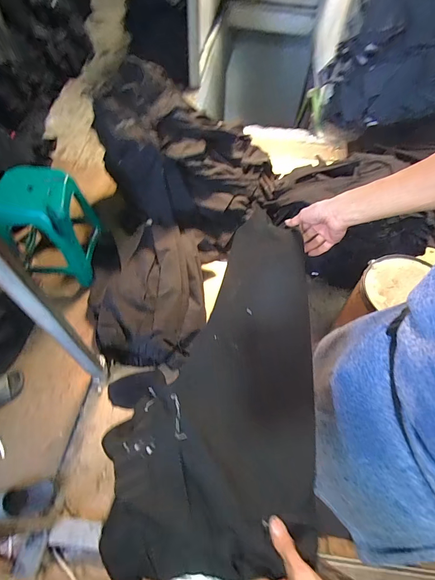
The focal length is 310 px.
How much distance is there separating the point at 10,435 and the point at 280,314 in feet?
4.228

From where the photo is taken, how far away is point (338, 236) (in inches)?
24.11

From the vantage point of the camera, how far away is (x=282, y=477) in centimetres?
39.8

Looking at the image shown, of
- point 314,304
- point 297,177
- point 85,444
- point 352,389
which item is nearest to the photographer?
point 352,389

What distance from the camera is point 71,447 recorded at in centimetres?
124.8

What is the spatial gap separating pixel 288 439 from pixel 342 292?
1326 mm

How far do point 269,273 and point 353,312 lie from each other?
0.682 metres

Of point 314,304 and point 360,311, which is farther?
point 314,304

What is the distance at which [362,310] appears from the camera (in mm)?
1132

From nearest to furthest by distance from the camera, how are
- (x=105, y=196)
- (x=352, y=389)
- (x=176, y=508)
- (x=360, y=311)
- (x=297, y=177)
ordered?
(x=176, y=508) → (x=352, y=389) → (x=360, y=311) → (x=297, y=177) → (x=105, y=196)

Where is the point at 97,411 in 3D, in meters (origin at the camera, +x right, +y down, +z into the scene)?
(-0.512, 0.518, 1.324)

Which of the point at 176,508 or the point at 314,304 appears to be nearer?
the point at 176,508

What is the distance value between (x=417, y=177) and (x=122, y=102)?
1538 mm

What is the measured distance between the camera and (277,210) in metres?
1.702

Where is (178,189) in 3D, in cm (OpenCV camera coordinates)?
(-21.3, -55.6, 175.8)

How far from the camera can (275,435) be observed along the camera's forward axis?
436mm

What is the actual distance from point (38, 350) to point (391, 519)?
4.897 feet

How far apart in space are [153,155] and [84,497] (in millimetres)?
1534

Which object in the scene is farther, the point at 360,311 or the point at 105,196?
the point at 105,196

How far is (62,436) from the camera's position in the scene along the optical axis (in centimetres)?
126.8

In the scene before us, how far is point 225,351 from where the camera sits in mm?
499

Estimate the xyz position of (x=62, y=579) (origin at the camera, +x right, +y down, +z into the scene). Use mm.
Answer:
(-494, 925, 973)

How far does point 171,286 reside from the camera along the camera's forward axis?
156.2 centimetres
